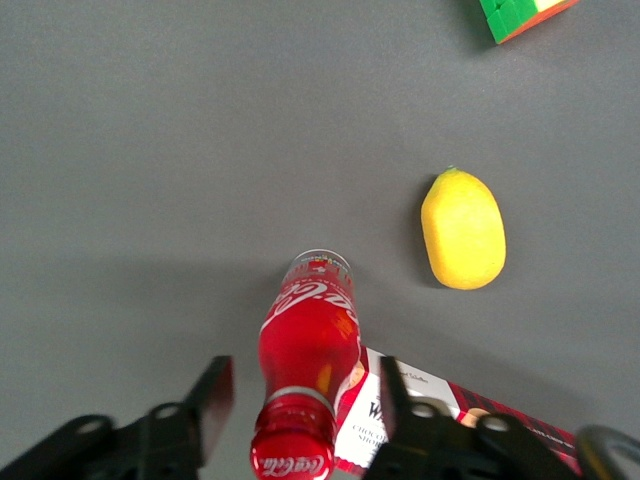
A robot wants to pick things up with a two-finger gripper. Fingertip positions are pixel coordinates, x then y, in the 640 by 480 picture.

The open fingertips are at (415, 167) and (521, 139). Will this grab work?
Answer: No

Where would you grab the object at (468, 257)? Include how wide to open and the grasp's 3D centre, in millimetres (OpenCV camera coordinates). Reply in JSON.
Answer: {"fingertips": [[443, 288], [464, 164]], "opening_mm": 90, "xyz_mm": [92, -9, 274]}

